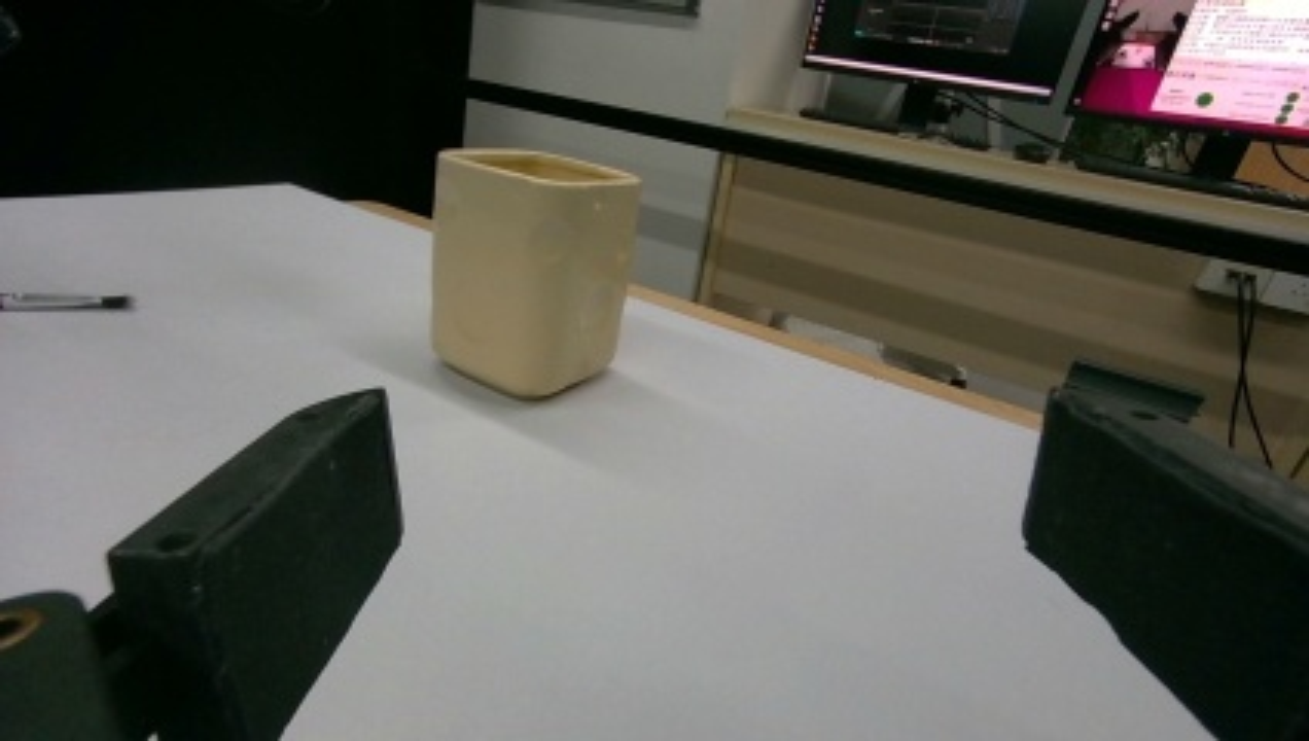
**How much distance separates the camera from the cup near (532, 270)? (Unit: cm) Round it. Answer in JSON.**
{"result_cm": 30}

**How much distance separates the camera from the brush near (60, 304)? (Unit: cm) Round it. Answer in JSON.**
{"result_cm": 35}

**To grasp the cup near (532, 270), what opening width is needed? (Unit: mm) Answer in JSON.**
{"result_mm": 99}

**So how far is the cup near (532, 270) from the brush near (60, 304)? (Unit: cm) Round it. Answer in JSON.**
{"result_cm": 26}

